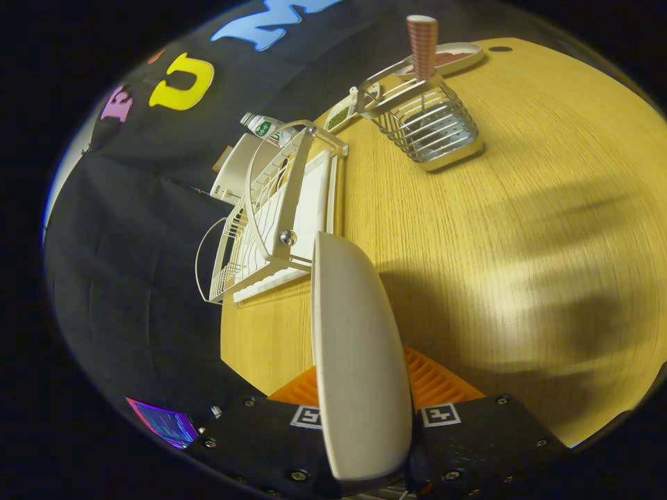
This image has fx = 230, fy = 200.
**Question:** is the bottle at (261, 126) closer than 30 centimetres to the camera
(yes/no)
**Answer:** No.

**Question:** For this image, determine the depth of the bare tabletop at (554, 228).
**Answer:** Roughly 9.0 centimetres.

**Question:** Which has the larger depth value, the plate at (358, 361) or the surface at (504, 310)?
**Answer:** The surface at (504, 310).

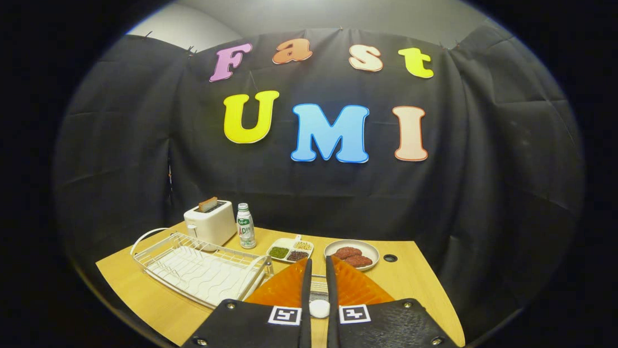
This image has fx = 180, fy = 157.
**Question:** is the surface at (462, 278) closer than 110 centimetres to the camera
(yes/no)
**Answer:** Yes.

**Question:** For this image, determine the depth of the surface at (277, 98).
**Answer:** Roughly 81.1 centimetres.

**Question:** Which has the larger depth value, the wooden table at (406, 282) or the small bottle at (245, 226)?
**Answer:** The small bottle.

